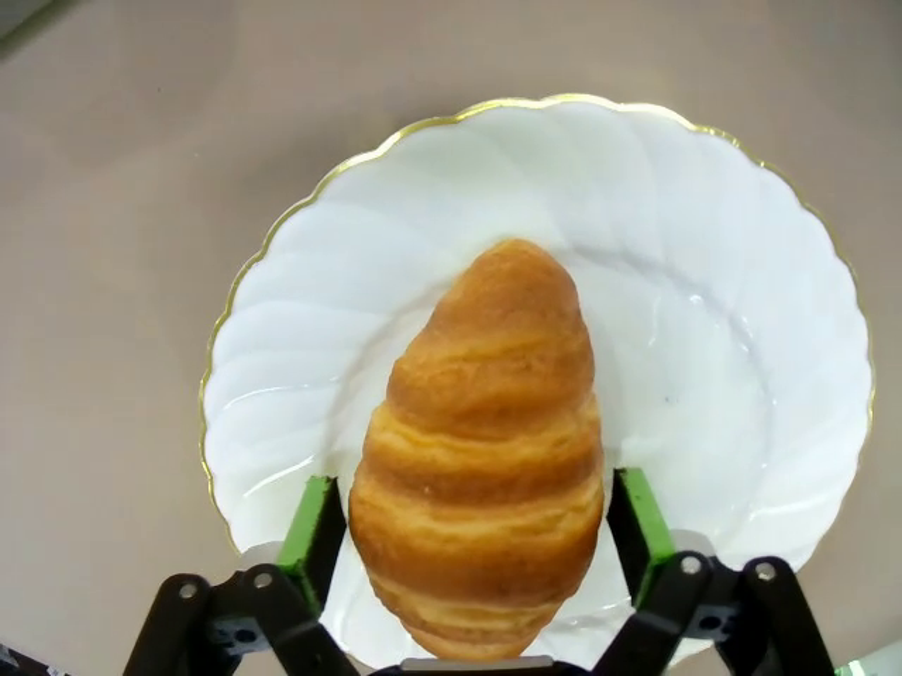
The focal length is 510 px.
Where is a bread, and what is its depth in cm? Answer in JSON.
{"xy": [478, 452], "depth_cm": 11.3}
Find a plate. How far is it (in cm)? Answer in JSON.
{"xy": [703, 282], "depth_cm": 12.5}
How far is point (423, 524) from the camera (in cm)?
11.5
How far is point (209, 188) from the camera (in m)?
0.132
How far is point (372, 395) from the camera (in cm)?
14.2
